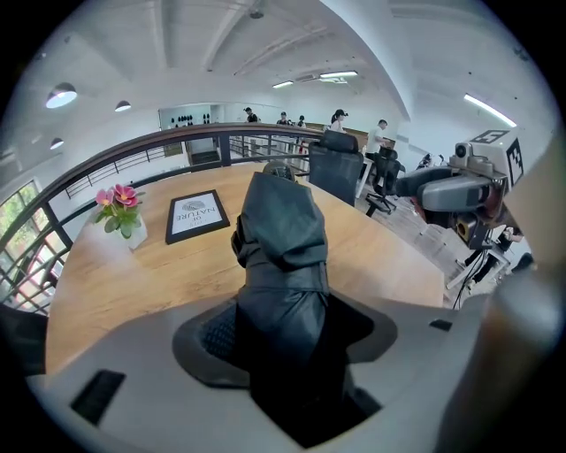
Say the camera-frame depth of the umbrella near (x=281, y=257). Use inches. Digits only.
3.3
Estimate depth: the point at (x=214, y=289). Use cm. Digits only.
19.1
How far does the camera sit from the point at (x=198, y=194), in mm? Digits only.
401
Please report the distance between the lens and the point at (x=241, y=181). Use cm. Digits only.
52.7
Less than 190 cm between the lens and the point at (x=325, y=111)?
no
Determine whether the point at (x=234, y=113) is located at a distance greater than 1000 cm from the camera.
no
